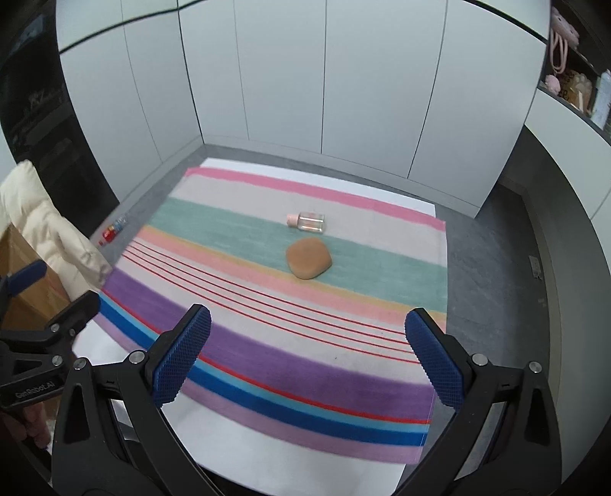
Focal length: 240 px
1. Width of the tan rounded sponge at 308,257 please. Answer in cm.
roughly 6.2 cm
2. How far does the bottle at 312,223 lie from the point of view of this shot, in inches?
roughly 14.8 in
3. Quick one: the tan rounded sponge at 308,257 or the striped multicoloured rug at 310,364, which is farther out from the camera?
the tan rounded sponge
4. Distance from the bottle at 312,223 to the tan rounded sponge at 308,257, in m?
roughly 0.063 m
